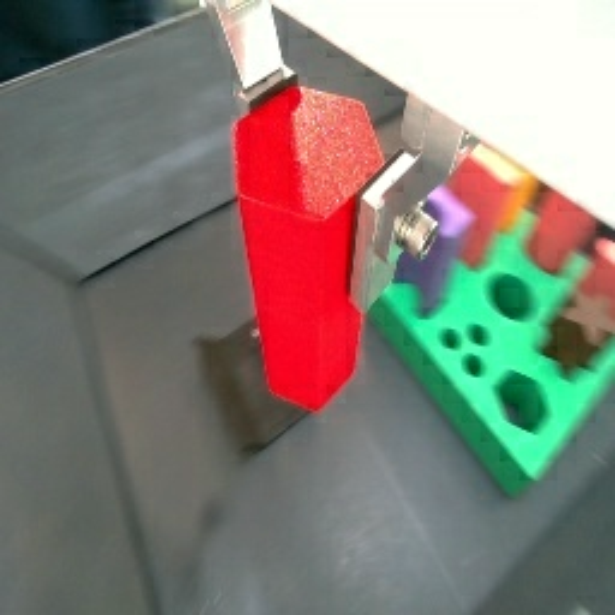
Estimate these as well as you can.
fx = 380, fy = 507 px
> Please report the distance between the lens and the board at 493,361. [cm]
40.1
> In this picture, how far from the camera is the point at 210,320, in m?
0.494
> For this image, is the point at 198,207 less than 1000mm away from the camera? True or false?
True.
